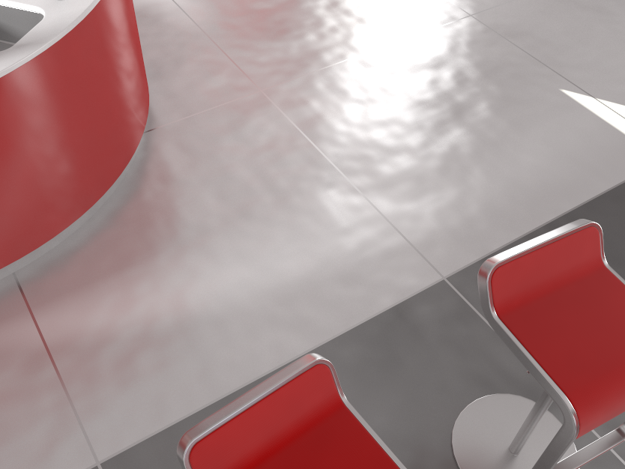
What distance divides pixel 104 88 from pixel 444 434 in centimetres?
185

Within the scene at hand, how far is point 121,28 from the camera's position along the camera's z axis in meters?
2.74

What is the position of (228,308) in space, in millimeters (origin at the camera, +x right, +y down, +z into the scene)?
(-334, 292, 2619)

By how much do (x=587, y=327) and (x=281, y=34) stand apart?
9.18ft

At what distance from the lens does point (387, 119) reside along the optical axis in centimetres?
345

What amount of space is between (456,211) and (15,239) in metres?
1.87

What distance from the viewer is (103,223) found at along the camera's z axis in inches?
114

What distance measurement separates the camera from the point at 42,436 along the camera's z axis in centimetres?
224

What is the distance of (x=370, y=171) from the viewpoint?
318 centimetres

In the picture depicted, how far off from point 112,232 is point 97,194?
0.58 feet

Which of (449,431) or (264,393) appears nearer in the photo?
(264,393)

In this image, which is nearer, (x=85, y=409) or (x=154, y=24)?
(x=85, y=409)

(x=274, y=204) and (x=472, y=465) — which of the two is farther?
(x=274, y=204)

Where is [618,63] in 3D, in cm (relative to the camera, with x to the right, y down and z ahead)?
(174, -98, 385)

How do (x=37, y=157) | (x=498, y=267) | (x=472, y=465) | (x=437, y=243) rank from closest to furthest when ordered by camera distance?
(x=498, y=267), (x=472, y=465), (x=37, y=157), (x=437, y=243)

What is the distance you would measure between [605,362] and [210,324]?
1.44 meters

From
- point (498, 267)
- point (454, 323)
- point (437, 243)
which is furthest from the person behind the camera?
point (437, 243)

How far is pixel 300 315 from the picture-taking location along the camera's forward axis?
8.57 ft

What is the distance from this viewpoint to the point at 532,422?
2.08 metres

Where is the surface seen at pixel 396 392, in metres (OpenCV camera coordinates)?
(0.30, 0.57, 2.40)

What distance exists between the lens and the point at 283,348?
2506mm

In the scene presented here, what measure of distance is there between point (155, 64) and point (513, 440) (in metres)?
2.70

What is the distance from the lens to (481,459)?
87.9 inches
